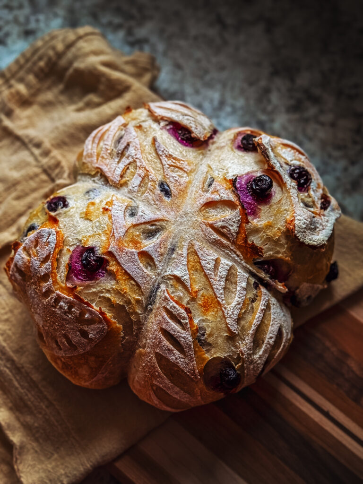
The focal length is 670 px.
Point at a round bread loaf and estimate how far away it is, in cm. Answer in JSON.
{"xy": [176, 256], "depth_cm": 41.4}
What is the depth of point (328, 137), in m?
0.570
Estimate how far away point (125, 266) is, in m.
0.410
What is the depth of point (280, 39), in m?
0.596
